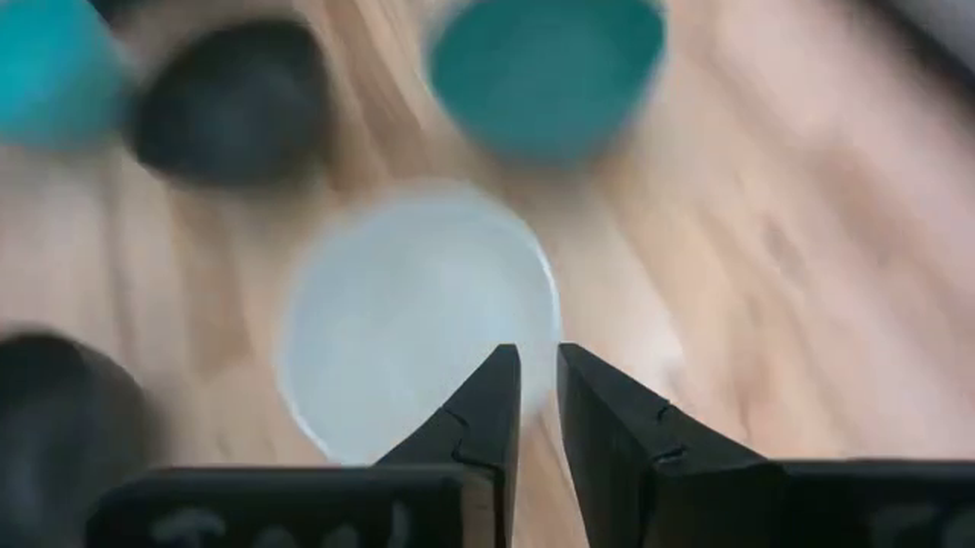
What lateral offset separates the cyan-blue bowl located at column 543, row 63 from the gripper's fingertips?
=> Right: 0.028 m
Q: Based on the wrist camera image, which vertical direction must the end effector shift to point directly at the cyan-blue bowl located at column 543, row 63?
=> Up
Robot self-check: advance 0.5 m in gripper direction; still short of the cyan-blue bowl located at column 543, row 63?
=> No
